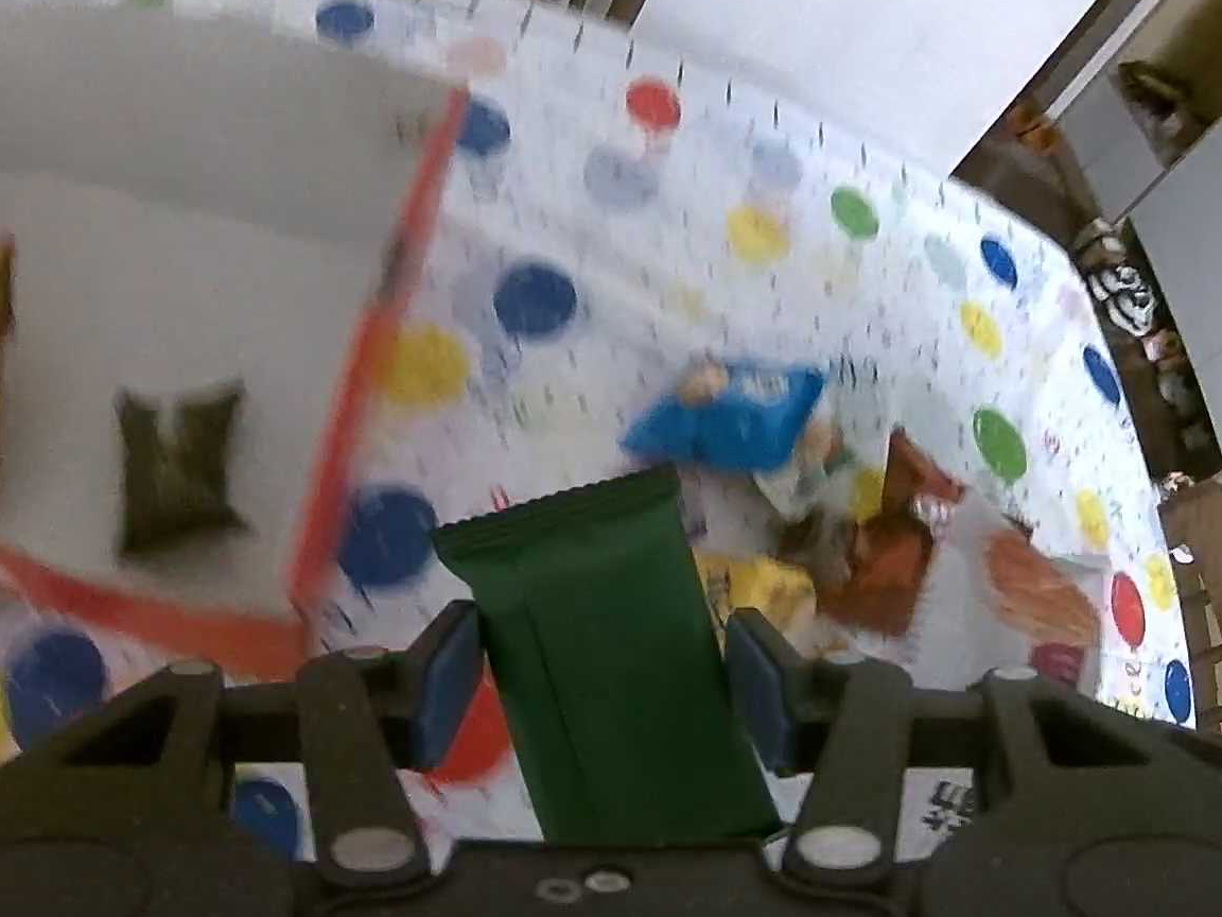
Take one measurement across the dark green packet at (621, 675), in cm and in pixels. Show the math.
Real size: about 4.2 cm
Edges: (505, 710), (716, 647)
Apparent size = sqrt((716 - 505)^2 + (710 - 647)^2) = 220 px
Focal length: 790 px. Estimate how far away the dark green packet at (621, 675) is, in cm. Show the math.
Distance from the camera = focal length * real size / apparent size = 790 * 4.2 / 220 = 15.1 cm
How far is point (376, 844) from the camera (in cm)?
6.0
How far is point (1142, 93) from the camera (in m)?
2.13
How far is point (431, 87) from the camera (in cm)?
27.7
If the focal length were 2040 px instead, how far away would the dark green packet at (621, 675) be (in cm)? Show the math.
Distance from the camera = focal length * real size / apparent size = 2040 * 4.2 / 220 = 38.9 cm
